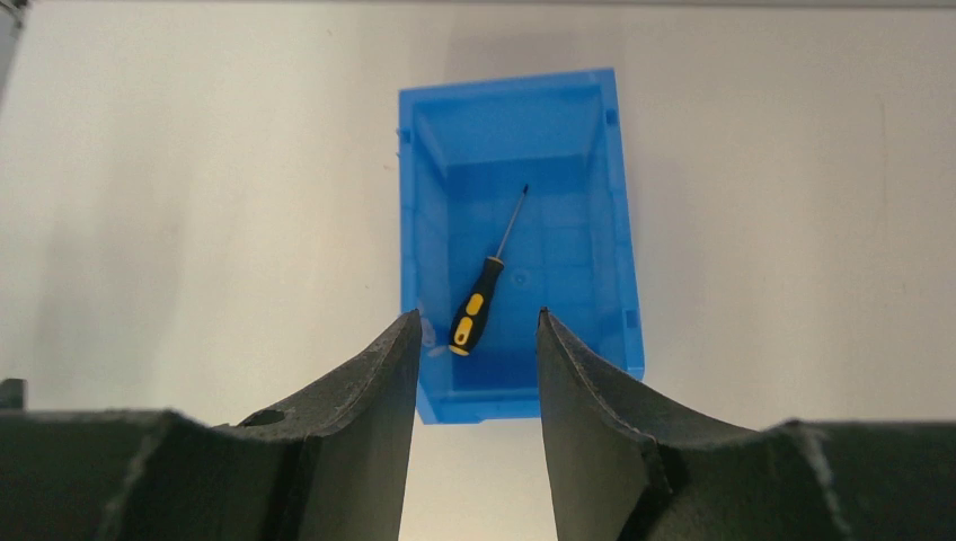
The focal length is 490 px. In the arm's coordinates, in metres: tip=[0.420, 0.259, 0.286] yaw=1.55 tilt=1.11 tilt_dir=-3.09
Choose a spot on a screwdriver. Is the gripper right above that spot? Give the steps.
Screwdriver: pixel (469, 320)
Going straight down, the gripper lands at: (524, 358)
Gap right in the image: about -0.043 m
Gap up in the image: about 0.029 m
Image right, in the arm's axes = (cos(yaw), sin(yaw)) = (cos(1.55), sin(1.55)) = (0.021, 1.000)
Image up, in the arm's axes = (-sin(yaw), cos(yaw)) = (-1.000, 0.021)
Move = gap right * image right + gap up * image up = -0.043 * (0.021, 1.000) + 0.029 * (-1.000, 0.021) = (-0.030, -0.042) m
Goal = tip + move = (0.420, 0.259) + (-0.030, -0.042) = (0.390, 0.217) m
Distance to move = sqrt((-0.030)^2 + (-0.042)^2) = 0.052 m
Lined up (within 0.02 m)? 0.052 >= 0.02, so no
